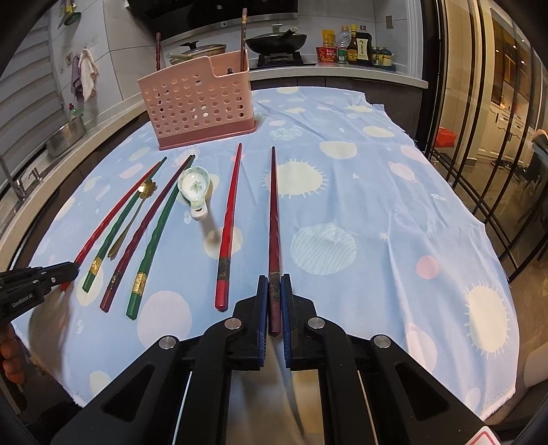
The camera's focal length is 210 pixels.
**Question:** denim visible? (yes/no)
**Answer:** No.

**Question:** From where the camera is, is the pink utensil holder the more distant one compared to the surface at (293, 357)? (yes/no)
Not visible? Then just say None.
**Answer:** Yes.

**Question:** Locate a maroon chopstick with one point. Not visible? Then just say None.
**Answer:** (274, 223)

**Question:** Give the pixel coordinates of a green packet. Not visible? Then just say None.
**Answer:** None

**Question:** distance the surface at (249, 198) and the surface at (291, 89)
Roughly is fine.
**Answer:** Around 19 in.

